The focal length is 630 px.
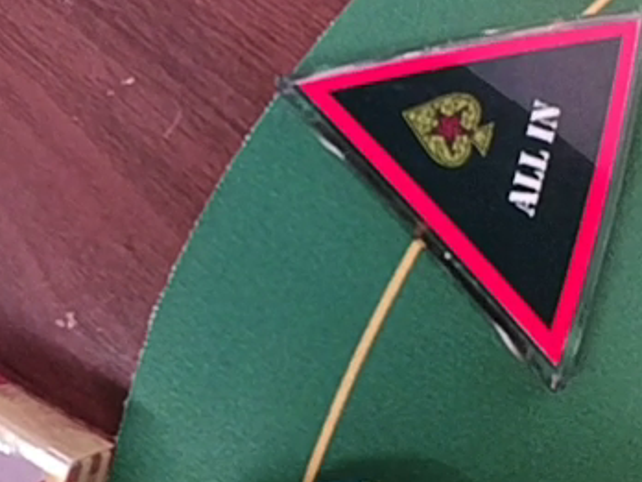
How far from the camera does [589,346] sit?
3.88 inches

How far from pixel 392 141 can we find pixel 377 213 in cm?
1.4

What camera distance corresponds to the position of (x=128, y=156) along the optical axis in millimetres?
117

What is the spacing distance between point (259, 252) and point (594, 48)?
0.068 m

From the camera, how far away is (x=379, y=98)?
99 millimetres

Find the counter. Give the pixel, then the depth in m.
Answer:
(6, 23), 0.127 m

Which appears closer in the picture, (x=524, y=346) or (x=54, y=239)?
(x=524, y=346)

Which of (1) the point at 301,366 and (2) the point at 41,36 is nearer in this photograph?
(1) the point at 301,366

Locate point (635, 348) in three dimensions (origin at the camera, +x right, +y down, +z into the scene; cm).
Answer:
(5.4, 1.8, 9.7)

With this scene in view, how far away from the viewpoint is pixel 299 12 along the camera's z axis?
0.117 m

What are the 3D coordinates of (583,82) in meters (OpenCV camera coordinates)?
(0.043, -0.026, 0.095)

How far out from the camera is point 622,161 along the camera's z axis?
9.3 centimetres

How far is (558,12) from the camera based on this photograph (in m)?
0.107

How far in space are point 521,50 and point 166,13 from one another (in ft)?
0.232

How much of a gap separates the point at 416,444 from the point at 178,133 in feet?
0.234

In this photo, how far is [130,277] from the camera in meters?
0.114

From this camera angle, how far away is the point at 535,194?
0.307ft
